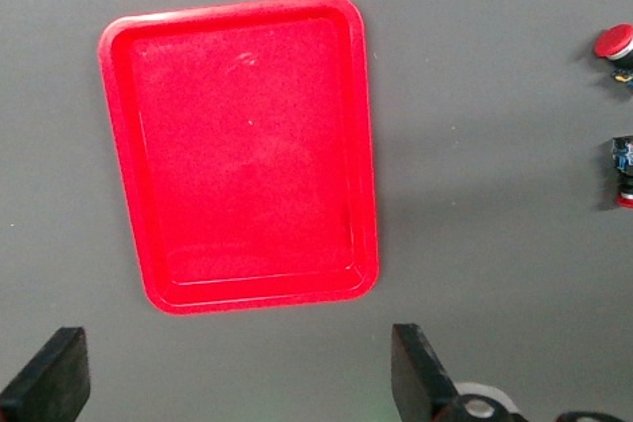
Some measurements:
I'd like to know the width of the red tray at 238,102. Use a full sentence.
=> The estimated width of the red tray at 238,102 is 26.5cm.
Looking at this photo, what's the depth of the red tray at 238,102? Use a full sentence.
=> In this image, the depth of the red tray at 238,102 is roughly 55.5cm.
